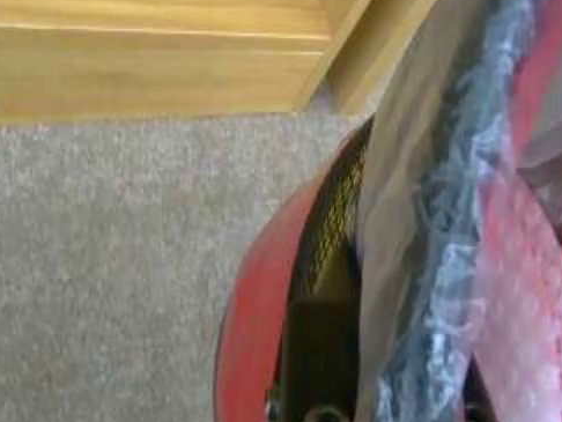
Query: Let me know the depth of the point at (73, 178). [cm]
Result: 46.7 cm
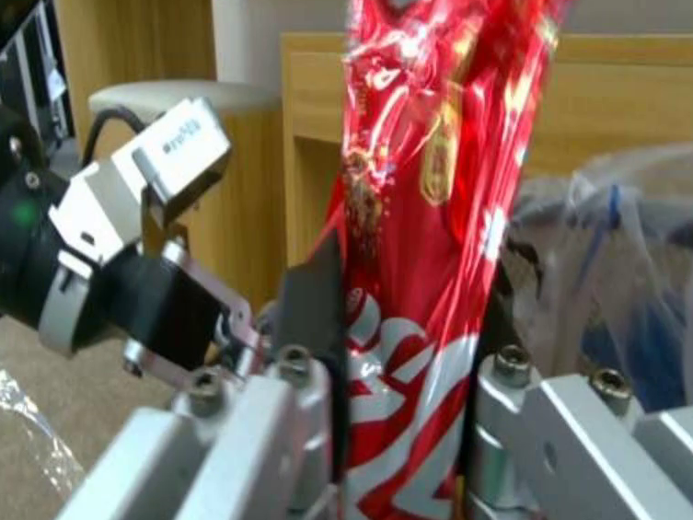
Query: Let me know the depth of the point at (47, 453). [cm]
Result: 72.0 cm
